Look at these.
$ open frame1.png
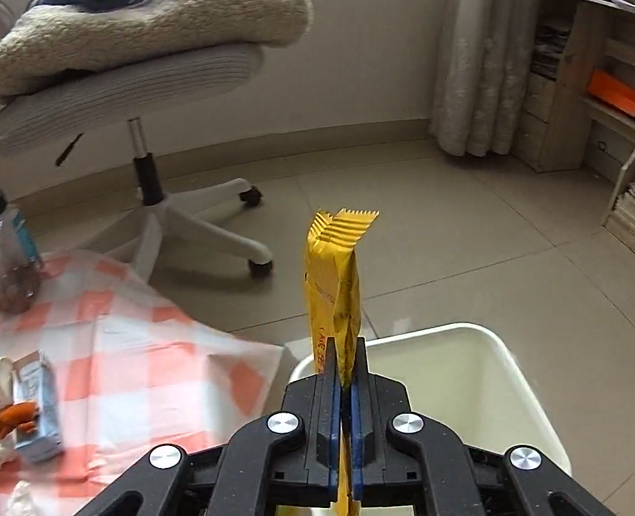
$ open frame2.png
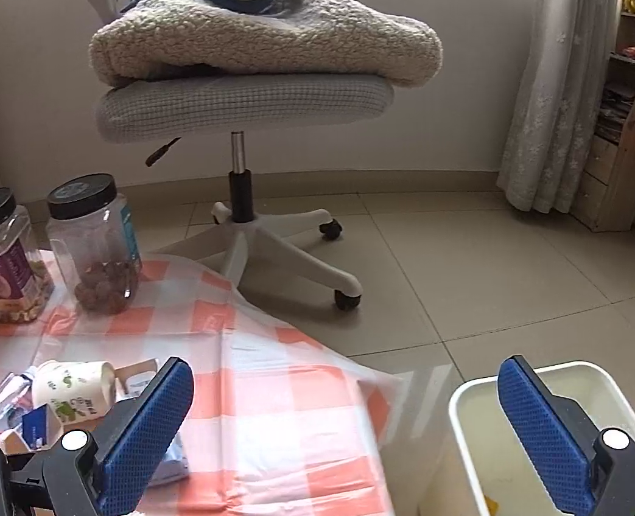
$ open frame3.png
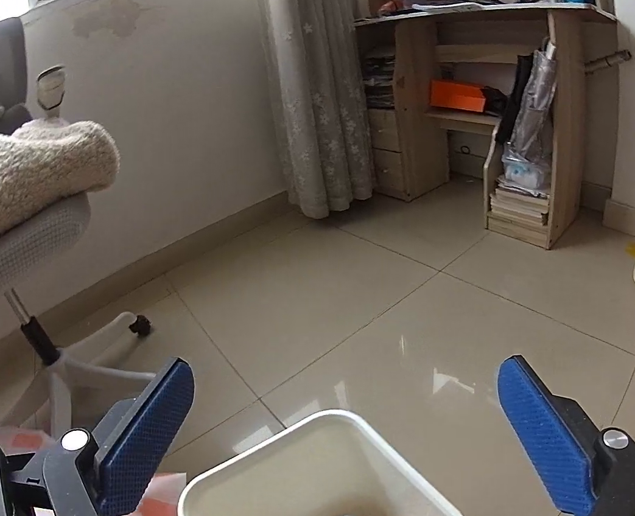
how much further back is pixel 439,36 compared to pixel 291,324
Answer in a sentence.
Seen from the camera, pixel 439,36 lies further off than pixel 291,324 by about 0.304m.
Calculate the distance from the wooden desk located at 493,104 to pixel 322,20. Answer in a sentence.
The wooden desk located at 493,104 and pixel 322,20 sit about 0.654m from each other.
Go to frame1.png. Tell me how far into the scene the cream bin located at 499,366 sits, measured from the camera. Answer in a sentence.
The cream bin located at 499,366 appears at a camera distance of 0.346m.
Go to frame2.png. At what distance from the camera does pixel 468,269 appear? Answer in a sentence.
Pixel 468,269 lies at roughly 0.975m from the camera.
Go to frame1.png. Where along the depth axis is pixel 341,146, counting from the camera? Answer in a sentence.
Pixel 341,146 sits 1.368m from the camera.
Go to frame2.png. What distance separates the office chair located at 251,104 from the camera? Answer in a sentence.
From the lens, the office chair located at 251,104 is about 0.452m away.
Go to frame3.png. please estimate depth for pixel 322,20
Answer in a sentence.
The camera is separated from pixel 322,20 by 1.037m.
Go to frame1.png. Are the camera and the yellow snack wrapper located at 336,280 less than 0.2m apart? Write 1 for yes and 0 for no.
1
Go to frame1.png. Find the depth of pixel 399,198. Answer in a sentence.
The camera depth at pixel 399,198 is 1.080m.
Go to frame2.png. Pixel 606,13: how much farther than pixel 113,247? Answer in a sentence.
Subtracting the depth of pixel 113,247 from that of pixel 606,13 gives 0.369m.
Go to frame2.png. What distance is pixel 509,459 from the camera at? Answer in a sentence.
The camera sees pixel 509,459 at a depth of 0.417m.
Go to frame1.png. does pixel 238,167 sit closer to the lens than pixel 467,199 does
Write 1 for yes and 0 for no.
0
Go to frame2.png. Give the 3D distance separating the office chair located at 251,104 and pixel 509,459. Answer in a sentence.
The straight-line distance between the office chair located at 251,104 and pixel 509,459 is 0.594m.
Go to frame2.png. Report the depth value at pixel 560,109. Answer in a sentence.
The camera's distance to pixel 560,109 comes out to 0.995m.
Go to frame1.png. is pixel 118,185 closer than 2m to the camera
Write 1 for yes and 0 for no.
1
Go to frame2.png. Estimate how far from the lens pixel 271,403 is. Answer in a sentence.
From where the picture was taken, pixel 271,403 is about 0.336m away.
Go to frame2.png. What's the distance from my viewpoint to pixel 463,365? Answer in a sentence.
The depth of pixel 463,365 is 0.700m.
